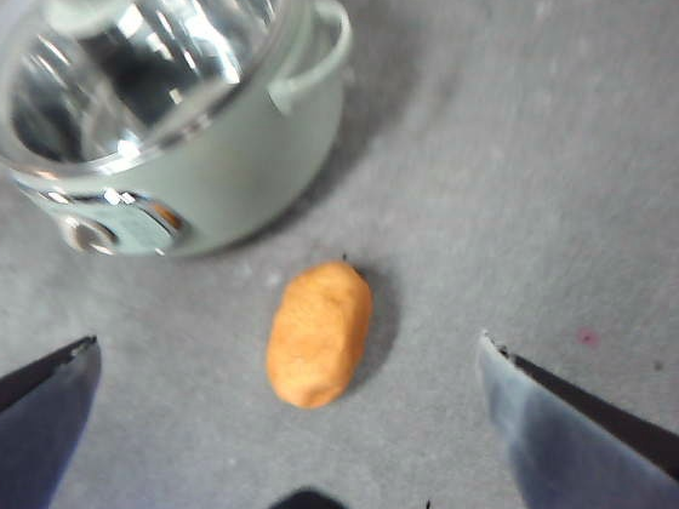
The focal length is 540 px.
(1) Give me the range from the camera to the potato.
Solution: 31.5 centimeters
(2) For a two-finger grasp, how wide is the potato?
Solution: 5.8 centimeters
(3) Looking at this picture, how long is the potato?
Solution: 9.1 centimeters
